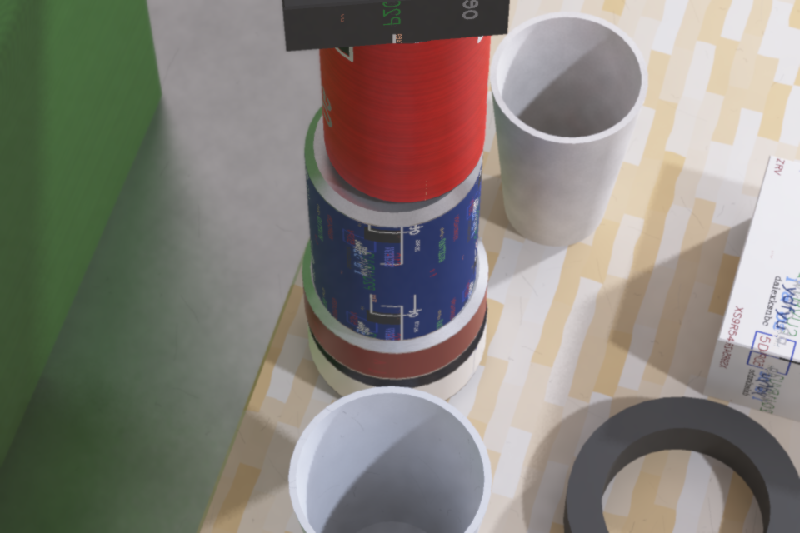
Which is farther out, the spot at pixel (342, 398) or the cup near (564, 98)? Answer: The cup near (564, 98)
Which is farther out, the spot at pixel (744, 162) or the spot at pixel (216, 276)? Answer: The spot at pixel (216, 276)
Which is farther out, the spot at pixel (636, 95) or the spot at pixel (374, 130)? Answer: The spot at pixel (636, 95)
Which is farther out, the spot at pixel (388, 126) or the spot at pixel (414, 480)? Answer: The spot at pixel (414, 480)
Calculate the distance from the cup near (564, 98) to the spot at pixel (388, 126). No need to be exact. Say it as you would aloud. Answer: Twenty-five centimetres
what's the real distance the spot at pixel (414, 480) to the spot at pixel (374, 130)
No need to be exact. Say it as you would aloud. Answer: Twenty centimetres
